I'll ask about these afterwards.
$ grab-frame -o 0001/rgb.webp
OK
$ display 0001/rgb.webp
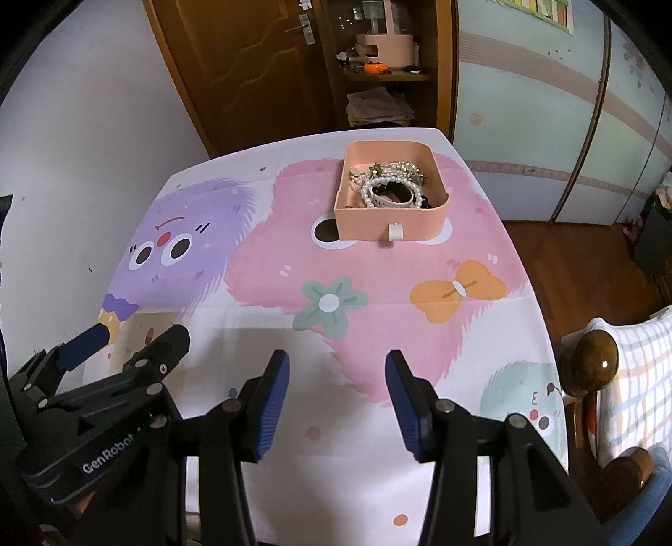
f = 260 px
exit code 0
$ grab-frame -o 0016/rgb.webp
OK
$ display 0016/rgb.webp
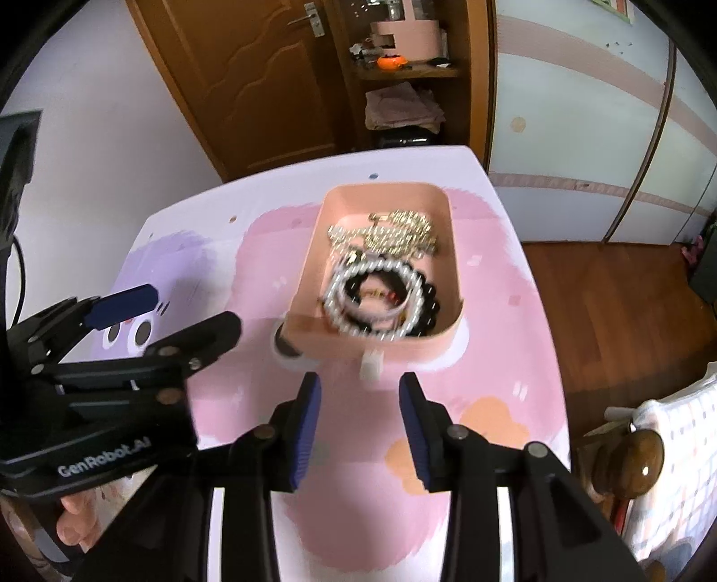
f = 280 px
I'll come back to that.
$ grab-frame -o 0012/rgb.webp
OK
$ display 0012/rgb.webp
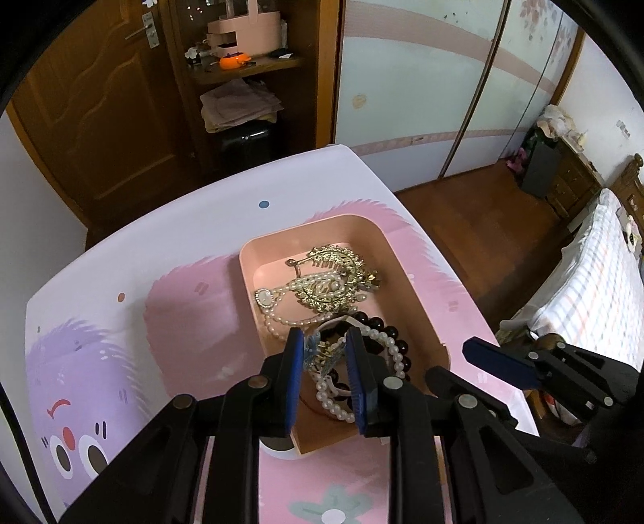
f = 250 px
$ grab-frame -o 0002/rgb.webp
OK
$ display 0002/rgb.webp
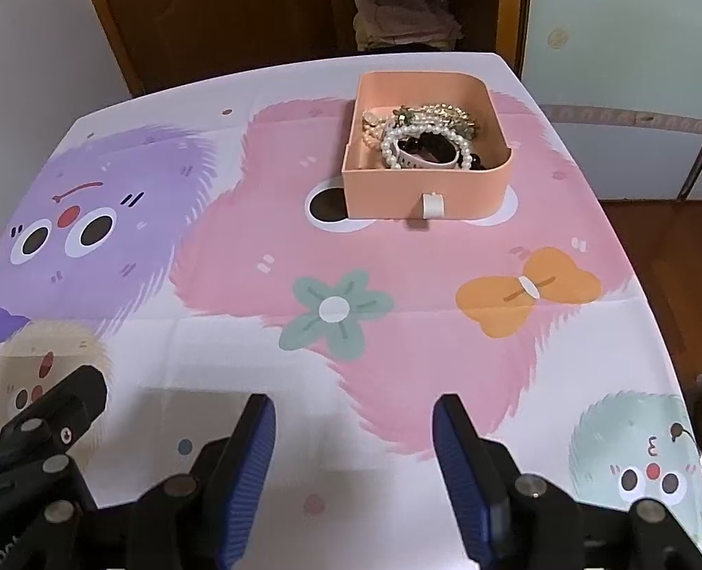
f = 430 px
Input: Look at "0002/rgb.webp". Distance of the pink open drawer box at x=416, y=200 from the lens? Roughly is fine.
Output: 31 cm
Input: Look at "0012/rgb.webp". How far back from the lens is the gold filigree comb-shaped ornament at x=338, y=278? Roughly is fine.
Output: 24 cm
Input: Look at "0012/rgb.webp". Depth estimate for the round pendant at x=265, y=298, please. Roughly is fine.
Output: 22 cm
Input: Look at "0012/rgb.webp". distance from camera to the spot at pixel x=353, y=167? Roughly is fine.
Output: 33 cm
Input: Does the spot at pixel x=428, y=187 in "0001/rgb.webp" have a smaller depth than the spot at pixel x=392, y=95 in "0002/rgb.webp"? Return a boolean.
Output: True
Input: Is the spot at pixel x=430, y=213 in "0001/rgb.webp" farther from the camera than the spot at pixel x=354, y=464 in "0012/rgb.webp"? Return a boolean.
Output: True
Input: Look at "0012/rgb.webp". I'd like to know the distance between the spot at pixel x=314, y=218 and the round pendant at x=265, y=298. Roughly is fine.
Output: 11 cm
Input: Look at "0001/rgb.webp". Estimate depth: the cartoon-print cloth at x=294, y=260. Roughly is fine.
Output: 30 cm
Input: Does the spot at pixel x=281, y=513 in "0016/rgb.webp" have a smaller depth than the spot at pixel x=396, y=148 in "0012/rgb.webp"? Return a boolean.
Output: True
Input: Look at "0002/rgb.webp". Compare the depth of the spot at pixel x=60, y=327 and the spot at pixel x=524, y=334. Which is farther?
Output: The spot at pixel x=60, y=327
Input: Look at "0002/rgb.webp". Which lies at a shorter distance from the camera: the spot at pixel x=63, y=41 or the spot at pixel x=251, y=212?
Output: The spot at pixel x=251, y=212
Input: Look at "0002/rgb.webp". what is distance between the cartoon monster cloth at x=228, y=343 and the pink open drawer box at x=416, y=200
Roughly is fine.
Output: 17 cm
